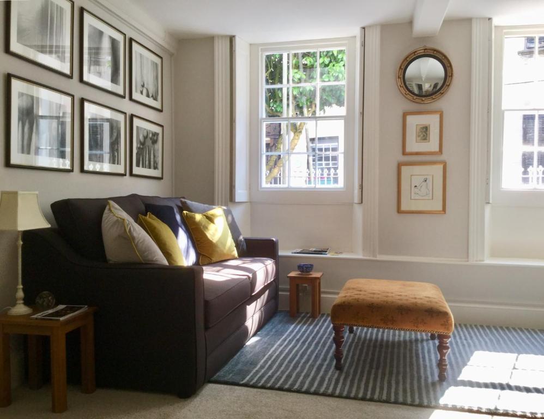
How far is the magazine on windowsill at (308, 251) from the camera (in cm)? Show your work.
Edge pixels: (292, 251), (328, 252)
Physical size: about 35.8 cm
Apparent size = sqrt((328 - 292)^2 + (252 - 251)^2) = 36 px
Focal length: about 460 px
Distance from the camera = focal length * physical size / apparent size = 460 * 35.8 / 36 = 457.4 cm
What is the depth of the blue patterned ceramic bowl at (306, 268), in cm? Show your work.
Edge pixels: (297, 267), (313, 267)
Physical size: about 15.2 cm
Apparent size = 313 - 297 = 16 px
Distance from the camera = focal length * physical size / apparent size = 460 * 15.2 / 16 = 437.0 cm
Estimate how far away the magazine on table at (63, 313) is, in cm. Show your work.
Edge pixels: (31, 316), (88, 306)
Physical size: about 30.2 cm
Apparent size = sqrt((88 - 31)^2 + (316 - 306)^2) = 58 px
Distance from the camera = focal length * physical size / apparent size = 460 * 30.2 / 58 = 239.5 cm
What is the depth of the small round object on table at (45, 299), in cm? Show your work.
Edge pixels: (35, 300), (55, 300)
Physical size: about 11.5 cm
Apparent size = 55 - 35 = 20 px
Distance from the camera = focal length * physical size / apparent size = 460 * 11.5 / 20 = 264.5 cm
